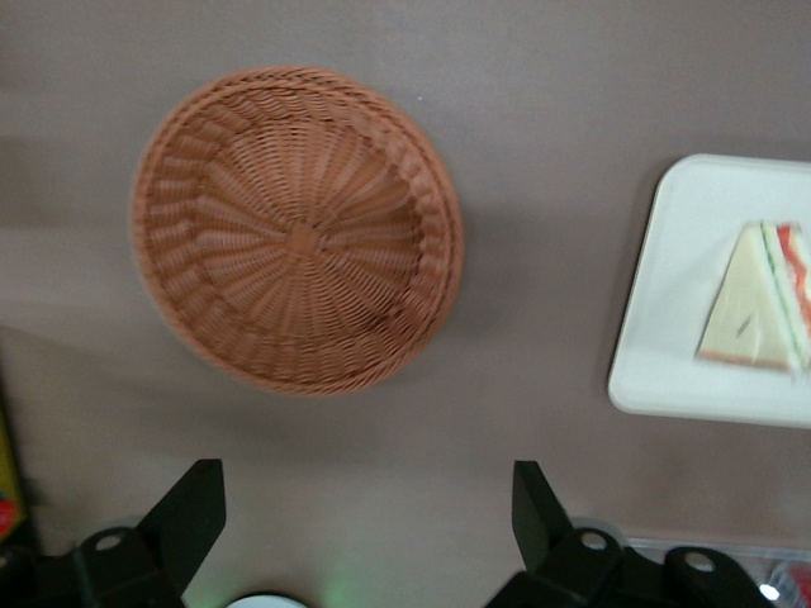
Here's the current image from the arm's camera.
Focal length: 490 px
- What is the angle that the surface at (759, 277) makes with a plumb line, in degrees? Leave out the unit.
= 89
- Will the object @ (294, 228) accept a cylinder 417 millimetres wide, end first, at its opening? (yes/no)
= No.
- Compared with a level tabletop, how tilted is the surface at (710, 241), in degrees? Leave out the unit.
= 1
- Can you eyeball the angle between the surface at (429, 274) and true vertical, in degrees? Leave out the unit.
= 34
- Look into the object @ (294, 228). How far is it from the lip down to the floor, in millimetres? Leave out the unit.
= 49
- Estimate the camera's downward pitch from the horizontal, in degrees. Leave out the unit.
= 70
